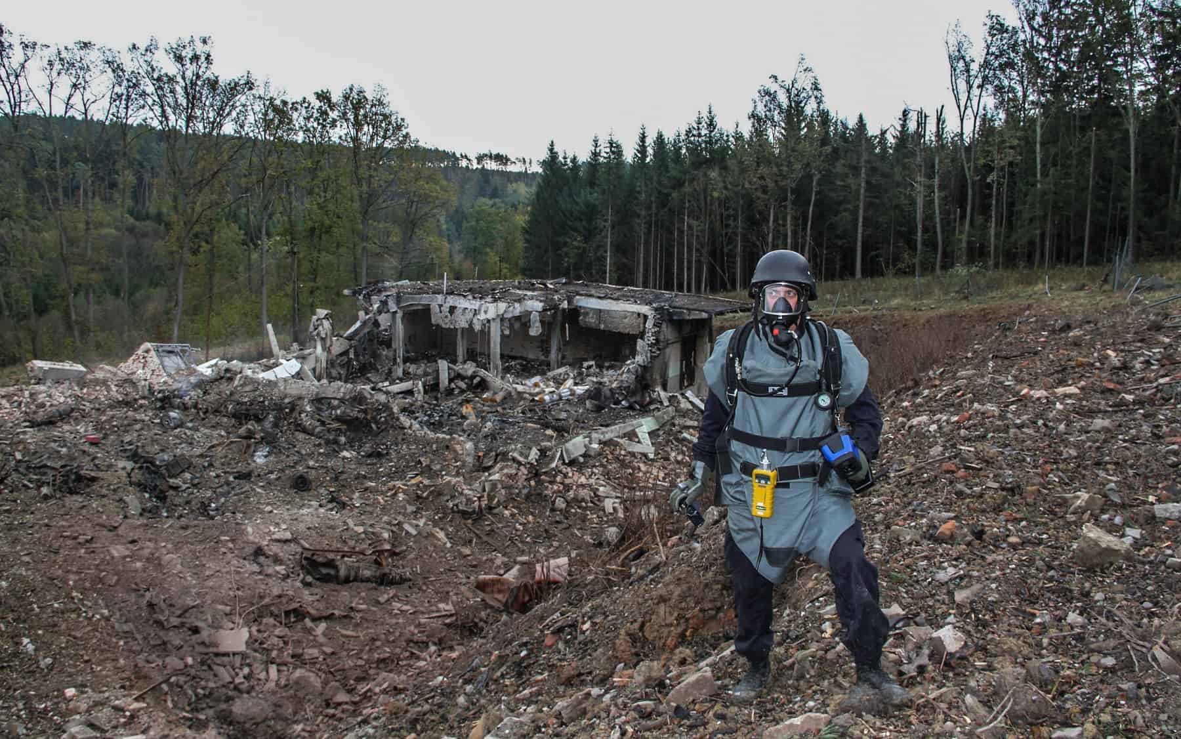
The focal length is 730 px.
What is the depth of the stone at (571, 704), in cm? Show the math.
Endpoints: (555, 716), (592, 697)
Real size ~ 20.0 cm
Size in the image = sqrt((592 - 555)**2 + (716 - 697)**2) = 42 px
Distance = focal length * real size / size in the image = 730 * 20.0 / 42 = 347.6 cm
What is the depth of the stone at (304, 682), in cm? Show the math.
Endpoints: (289, 684), (323, 684)
Real size ~ 23.6 cm
Size in the image = 323 - 289 = 34 px
Distance = focal length * real size / size in the image = 730 * 23.6 / 34 = 506.7 cm
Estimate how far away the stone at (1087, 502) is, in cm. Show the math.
Endpoints: (1067, 504), (1103, 502)
Real size ~ 21.3 cm
Size in the image = sqrt((1103 - 1067)**2 + (504 - 502)**2) = 36 px
Distance = focal length * real size / size in the image = 730 * 21.3 / 36 = 431.9 cm
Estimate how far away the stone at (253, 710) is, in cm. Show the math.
Endpoints: (229, 710), (273, 710)
Real size ~ 29.2 cm
Size in the image = 273 - 229 = 44 px
Distance = focal length * real size / size in the image = 730 * 29.2 / 44 = 484.5 cm
